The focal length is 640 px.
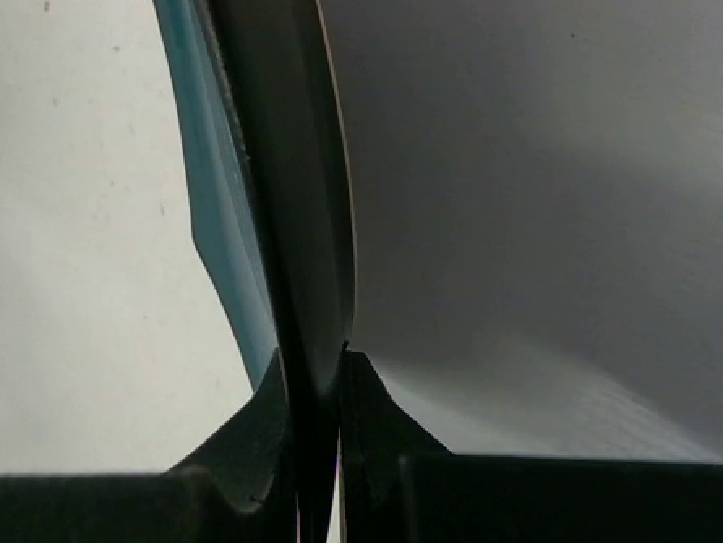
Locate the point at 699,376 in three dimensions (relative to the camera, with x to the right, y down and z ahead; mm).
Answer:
(74, 23, 143)

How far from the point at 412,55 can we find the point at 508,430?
0.107 metres

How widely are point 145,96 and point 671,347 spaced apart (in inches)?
8.70

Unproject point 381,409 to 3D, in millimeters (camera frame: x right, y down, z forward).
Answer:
(3, 22, 103)

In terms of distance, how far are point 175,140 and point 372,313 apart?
0.116m

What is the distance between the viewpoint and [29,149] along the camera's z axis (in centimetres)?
35.5

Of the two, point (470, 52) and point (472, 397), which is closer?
point (470, 52)

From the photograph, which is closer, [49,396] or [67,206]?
[67,206]

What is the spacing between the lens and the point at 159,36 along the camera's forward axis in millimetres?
249

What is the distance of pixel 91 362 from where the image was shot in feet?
1.173

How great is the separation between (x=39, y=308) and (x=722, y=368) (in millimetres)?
380

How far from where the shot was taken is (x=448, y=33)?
166 mm

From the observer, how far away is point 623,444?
15.8 centimetres

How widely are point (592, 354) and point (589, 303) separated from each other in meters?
0.013

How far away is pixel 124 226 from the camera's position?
0.300 m

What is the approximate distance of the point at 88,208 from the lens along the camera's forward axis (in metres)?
0.322

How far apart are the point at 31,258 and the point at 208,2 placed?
0.375 meters

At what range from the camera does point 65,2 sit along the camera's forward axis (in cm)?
29.4

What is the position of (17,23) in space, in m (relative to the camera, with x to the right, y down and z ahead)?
(-0.188, -0.136, 0.334)

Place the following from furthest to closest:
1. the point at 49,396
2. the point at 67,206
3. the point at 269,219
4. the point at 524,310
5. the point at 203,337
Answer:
the point at 49,396, the point at 67,206, the point at 203,337, the point at 524,310, the point at 269,219

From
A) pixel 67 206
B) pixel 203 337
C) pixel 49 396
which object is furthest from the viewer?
pixel 49 396

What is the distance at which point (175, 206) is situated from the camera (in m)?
0.267

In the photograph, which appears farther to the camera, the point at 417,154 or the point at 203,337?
the point at 203,337
